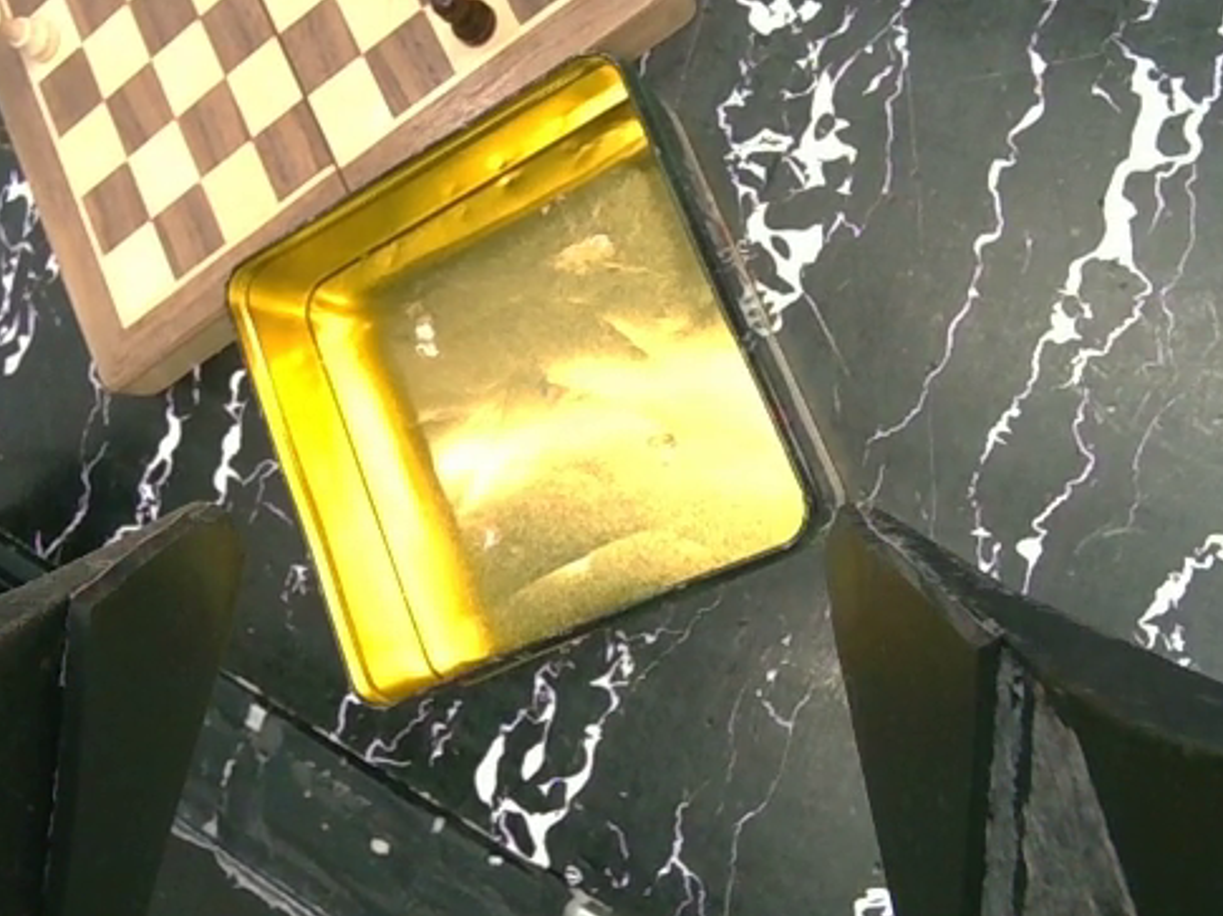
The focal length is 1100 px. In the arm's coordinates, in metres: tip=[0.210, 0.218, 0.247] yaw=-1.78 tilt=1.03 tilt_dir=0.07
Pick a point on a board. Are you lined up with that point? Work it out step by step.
Board: at (255, 71)
Spot straight below the gripper: (847, 509)
Gap right in the picture ≈ -0.221 m
Gap up in the picture ≈ 0.175 m
Picture right, in the arm's axes = (cos(yaw), sin(yaw)) = (cos(-1.78), sin(-1.78)) = (-0.208, -0.978)
Picture up, in the arm's axes = (-sin(yaw), cos(yaw)) = (0.978, -0.208)
Move = gap right × picture right + gap up × picture up = -0.221 × (-0.208, -0.978) + 0.175 × (0.978, -0.208) = (0.217, 0.180) m
Goal = tip + move = (0.210, 0.218) + (0.217, 0.180) = (0.427, 0.398) m
Length of the move = √(0.217² + 0.180²) = 0.282 m
Lined up (within 0.02 m)? 0.282 ≥ 0.02, so no
